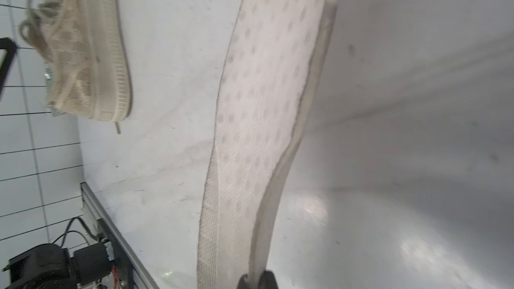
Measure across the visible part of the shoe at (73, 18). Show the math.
Real span ≈ 12.1 cm
Endpoints: (19, 26), (117, 12)
Span in pixels = √((117 − 19)² + (26 − 12)²) = 99 px
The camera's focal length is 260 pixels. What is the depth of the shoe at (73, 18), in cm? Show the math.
Depth = focal length × real span / span in pixels = 260 × 12.1 / 99 = 31.8 cm
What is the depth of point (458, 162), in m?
0.10
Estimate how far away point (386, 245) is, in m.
0.12
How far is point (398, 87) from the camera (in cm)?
10.8
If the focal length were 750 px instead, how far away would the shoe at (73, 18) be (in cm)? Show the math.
Depth = focal length × real span / span in pixels = 750 × 12.1 / 99 = 91.7 cm
